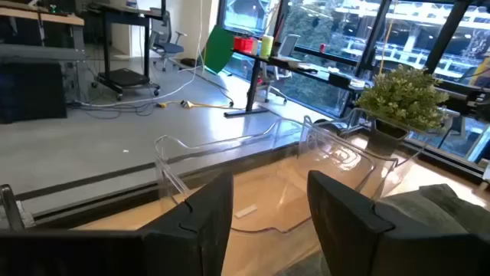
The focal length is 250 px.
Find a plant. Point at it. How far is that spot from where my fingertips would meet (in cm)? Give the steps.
Where the fingertips would meet: at (270, 184), depth ≈ 11.0 cm
Plant: at (402, 99), depth ≈ 57.8 cm
Ahead = object depth - fingertip depth = 57.8 - 11.0 = 46.8 cm
Right of the fingertips ≈ 35.4 cm
Down from the fingertips ≈ -11.6 cm
Distance = √(ahead² + right² + down²) = √(46.8² + 35.4² + (-11.6)²) = 59.8 cm
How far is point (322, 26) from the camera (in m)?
3.553
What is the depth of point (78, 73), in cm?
249.4
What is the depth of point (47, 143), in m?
1.848
